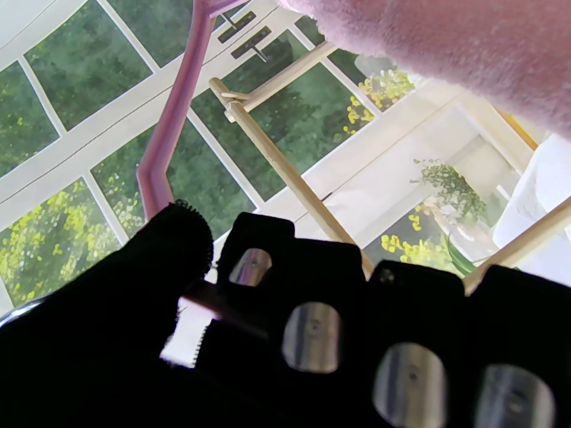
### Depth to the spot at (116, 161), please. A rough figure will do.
Somewhere near 49 centimeters.

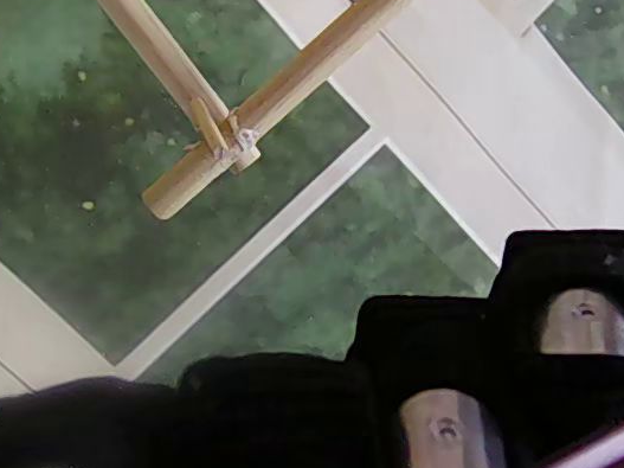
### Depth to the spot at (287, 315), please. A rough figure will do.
Somewhere near 41 centimeters.

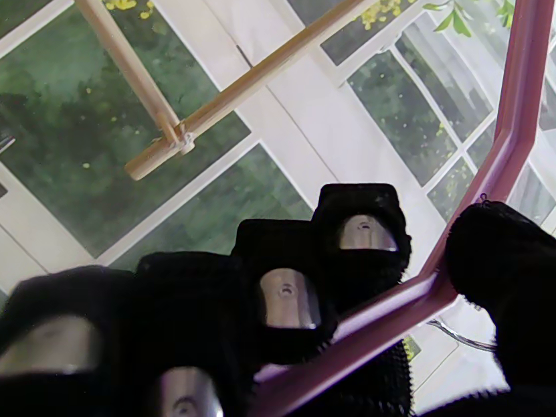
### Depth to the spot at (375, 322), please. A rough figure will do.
Somewhere near 9 centimeters.

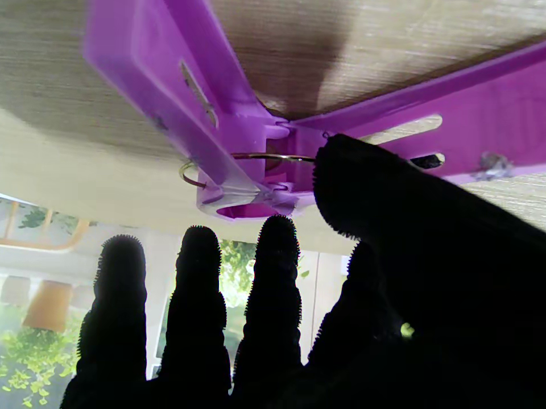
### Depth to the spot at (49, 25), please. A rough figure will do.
Somewhere near 9 centimeters.

